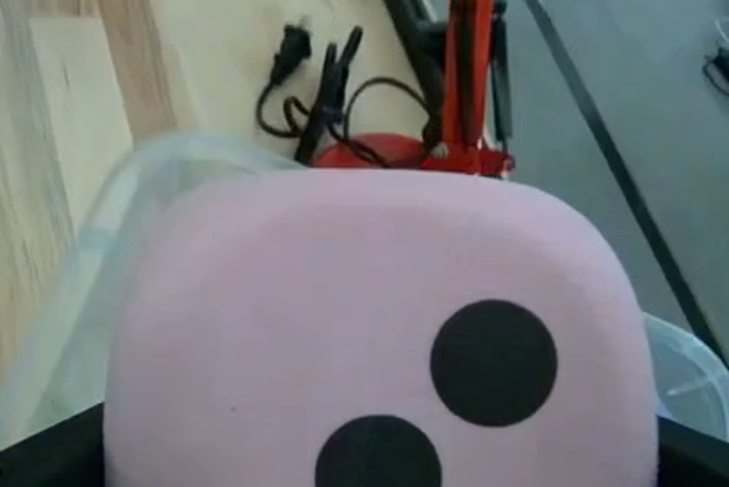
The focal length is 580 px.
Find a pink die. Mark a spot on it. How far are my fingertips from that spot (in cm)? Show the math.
Where the fingertips would meet: pixel (365, 411), depth ≈ 10.9 cm
Pink die: pixel (382, 423), depth ≈ 7.3 cm
Ahead = object depth - fingertip depth = 7.3 - 10.9 = -3.6 cm
Right of the fingertips ≈ -0.1 cm
Down from the fingertips ≈ -0.5 cm
Distance = √(ahead² + right² + down²) = √((-3.6)² + (-0.1)² + (-0.5)²) = 3.6 cm
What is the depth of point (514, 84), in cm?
186.4
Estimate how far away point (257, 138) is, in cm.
38.2
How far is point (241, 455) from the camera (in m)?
0.073
